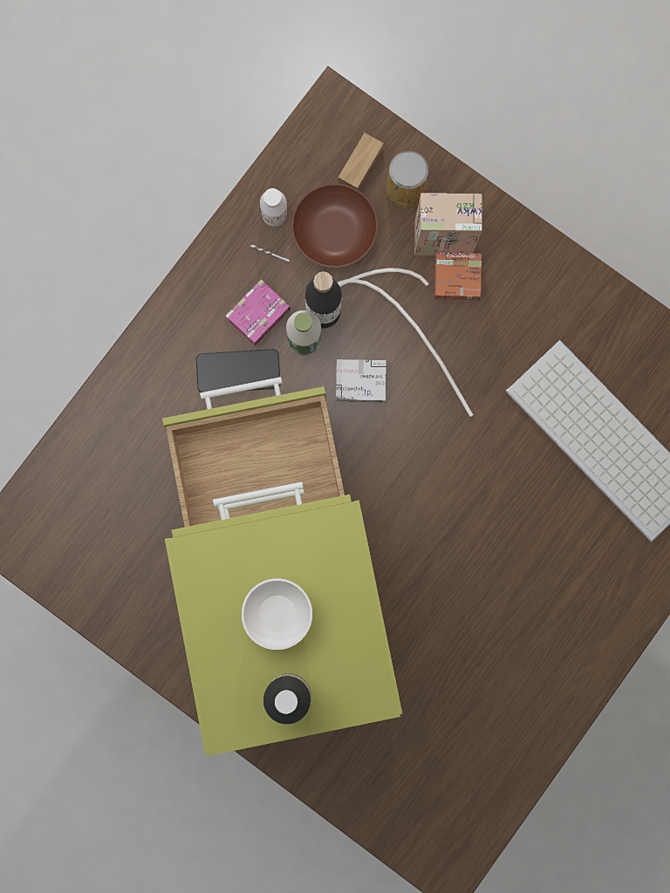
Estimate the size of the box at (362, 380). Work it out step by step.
Physical span: about 8.4 cm
Opposite edges: (336, 380), (385, 380)
Span in pixels = 385 - 336 = 49 px
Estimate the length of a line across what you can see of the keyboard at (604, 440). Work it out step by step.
Physical span: about 12.9 cm
Opposite edges: (578, 466), (632, 414)
Span in pixels = sqrt((632 - 578)^2 + (466 - 414)^2) = 75 px
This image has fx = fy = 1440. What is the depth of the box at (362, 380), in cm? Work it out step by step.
Distance from the camera = focal length * physical span / span in pixels = 1440 * 8.4 / 49 = 246.9 cm
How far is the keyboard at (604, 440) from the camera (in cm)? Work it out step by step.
Distance from the camera = focal length * physical span / span in pixels = 1440 * 12.9 / 75 = 247.7 cm
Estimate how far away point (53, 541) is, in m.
2.459
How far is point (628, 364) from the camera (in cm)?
250.0
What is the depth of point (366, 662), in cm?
204.9
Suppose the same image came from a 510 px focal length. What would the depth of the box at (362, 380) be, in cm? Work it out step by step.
Distance from the camera = focal length * physical span / span in pixels = 510 * 8.4 / 49 = 87.4 cm
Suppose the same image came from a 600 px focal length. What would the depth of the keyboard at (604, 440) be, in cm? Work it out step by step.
Distance from the camera = focal length * physical span / span in pixels = 600 * 12.9 / 75 = 103.2 cm
